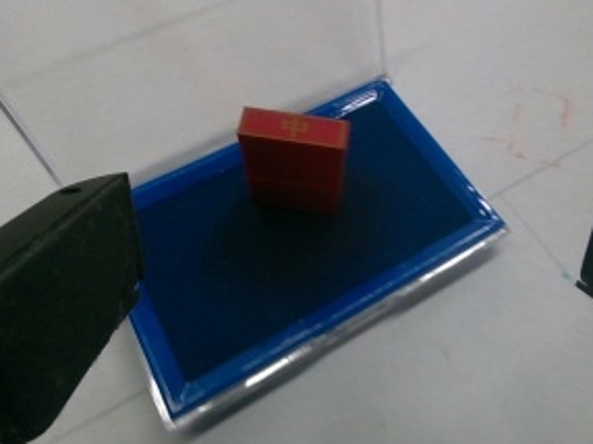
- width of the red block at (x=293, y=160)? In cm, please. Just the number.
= 3.3
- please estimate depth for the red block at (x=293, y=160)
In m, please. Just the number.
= 0.145
